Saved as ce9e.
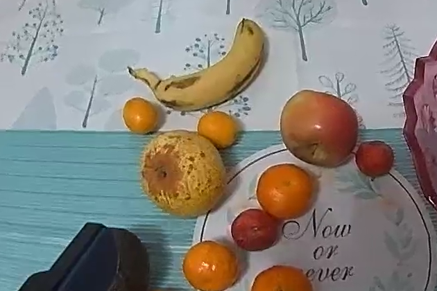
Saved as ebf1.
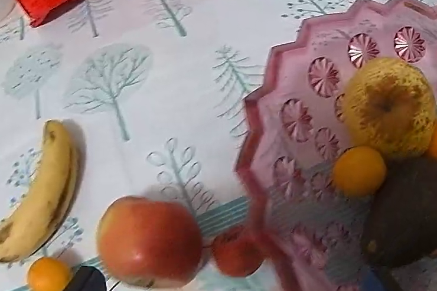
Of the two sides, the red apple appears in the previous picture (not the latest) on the right.
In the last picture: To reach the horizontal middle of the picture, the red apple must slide right.
